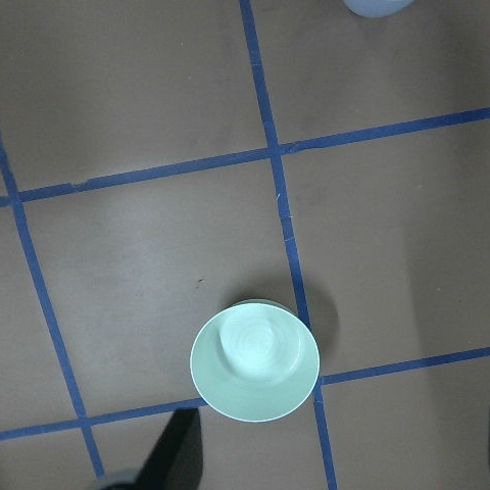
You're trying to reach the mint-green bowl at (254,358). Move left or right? Should be left.
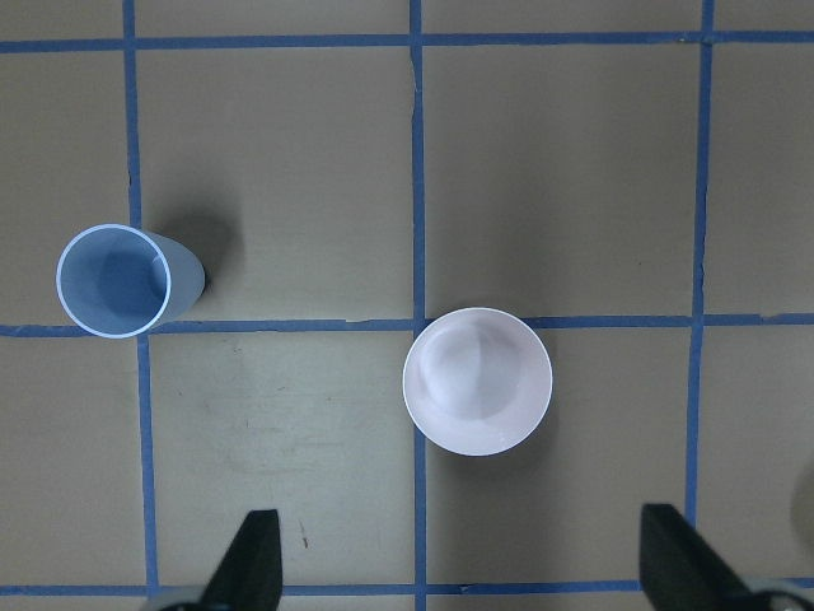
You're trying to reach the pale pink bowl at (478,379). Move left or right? Should be right.
